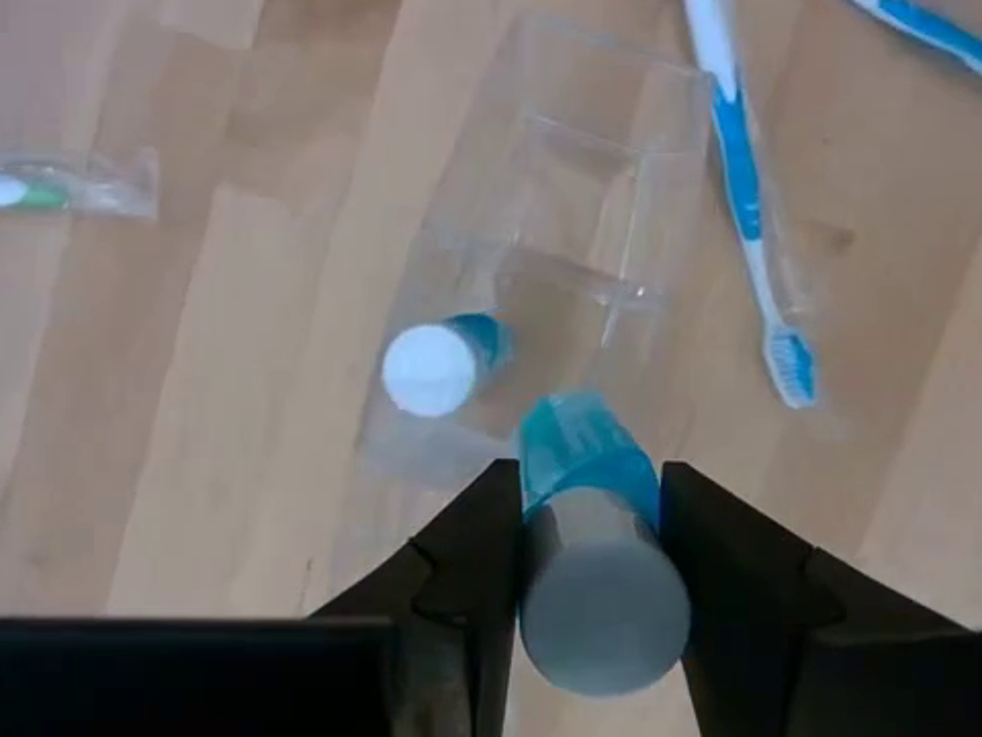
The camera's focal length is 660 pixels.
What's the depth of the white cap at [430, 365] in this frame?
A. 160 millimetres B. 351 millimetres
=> A. 160 millimetres
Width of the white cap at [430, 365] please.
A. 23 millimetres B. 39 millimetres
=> A. 23 millimetres
